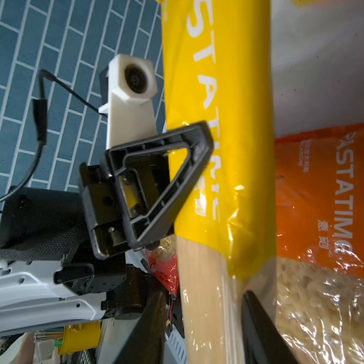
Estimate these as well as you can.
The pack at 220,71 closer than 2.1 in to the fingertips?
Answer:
no
